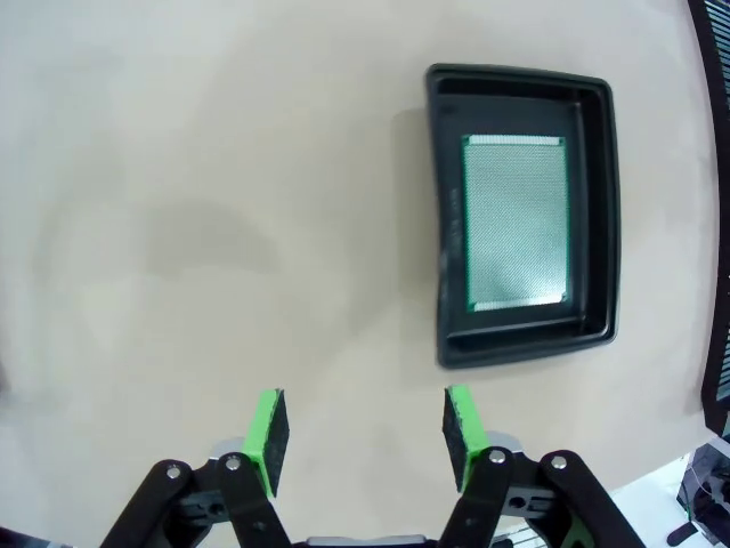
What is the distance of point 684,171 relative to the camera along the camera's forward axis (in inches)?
10.76

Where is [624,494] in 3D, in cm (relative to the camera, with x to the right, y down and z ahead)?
(39.6, 32.9, 47.9)

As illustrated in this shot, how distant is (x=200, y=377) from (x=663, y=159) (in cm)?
40.7

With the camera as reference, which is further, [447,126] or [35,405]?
[35,405]

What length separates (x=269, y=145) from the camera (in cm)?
25.1

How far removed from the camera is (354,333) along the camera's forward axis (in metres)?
0.279

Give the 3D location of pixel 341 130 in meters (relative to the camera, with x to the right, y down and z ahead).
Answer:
(-0.016, -0.095, 0.252)

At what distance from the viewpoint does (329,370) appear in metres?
0.283

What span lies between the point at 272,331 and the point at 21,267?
0.730ft

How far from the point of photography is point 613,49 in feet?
0.820

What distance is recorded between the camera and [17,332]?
0.853ft

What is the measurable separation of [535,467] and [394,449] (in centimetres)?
21.5

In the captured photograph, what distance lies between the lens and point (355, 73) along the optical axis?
245 mm

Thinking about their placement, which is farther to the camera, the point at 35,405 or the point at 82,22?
the point at 35,405

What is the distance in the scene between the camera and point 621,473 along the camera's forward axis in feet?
1.074

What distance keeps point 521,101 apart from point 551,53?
0.051 meters

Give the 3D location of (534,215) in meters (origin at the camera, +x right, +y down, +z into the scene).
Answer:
(0.118, -0.045, 0.270)

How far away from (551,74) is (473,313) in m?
0.171

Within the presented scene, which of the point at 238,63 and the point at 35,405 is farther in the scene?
the point at 35,405

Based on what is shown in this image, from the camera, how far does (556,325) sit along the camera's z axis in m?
0.282

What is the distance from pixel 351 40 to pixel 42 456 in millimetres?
452
